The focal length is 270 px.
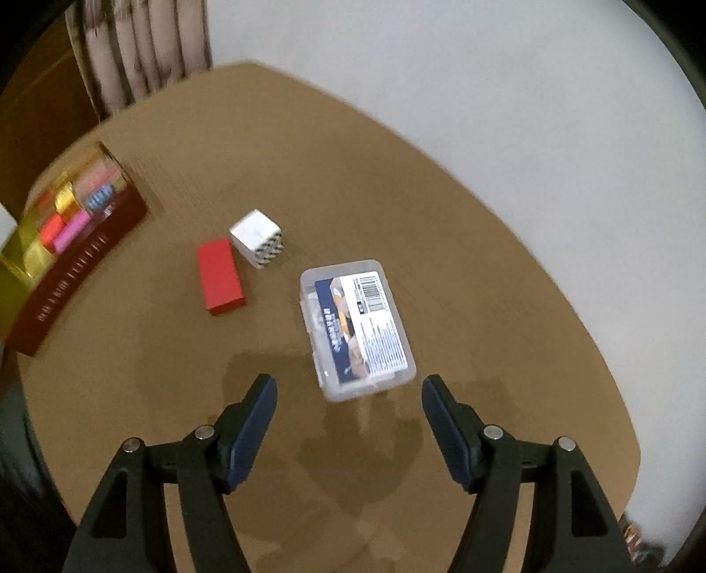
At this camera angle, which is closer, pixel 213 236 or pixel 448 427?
pixel 448 427

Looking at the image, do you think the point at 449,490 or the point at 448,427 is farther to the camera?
the point at 449,490

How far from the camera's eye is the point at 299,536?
0.445 feet

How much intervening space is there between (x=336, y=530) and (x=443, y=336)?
0.165 m

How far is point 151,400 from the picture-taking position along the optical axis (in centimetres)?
15.2

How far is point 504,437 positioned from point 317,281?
0.134 meters

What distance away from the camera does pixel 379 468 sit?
0.161 m

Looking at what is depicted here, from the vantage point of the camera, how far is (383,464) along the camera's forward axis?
16.3 centimetres

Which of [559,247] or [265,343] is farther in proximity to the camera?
[559,247]

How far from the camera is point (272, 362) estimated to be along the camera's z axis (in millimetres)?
178

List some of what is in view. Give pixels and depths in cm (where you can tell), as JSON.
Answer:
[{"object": "tin", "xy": [75, 269]}, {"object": "white patterned cube", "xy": [257, 238], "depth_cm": 18.3}, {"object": "clear plastic case", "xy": [358, 326]}, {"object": "red box", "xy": [221, 276], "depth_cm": 17.9}]

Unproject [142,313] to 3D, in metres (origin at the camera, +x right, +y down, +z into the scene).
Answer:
(-0.172, 0.004, 0.172)

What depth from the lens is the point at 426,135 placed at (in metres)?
0.297

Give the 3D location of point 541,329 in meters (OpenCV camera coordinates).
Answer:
(0.184, 0.022, 0.221)

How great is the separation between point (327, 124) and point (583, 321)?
38.7cm

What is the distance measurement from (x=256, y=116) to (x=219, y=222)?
0.555 ft

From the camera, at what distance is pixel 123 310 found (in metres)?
0.169

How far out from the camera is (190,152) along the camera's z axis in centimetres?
22.6
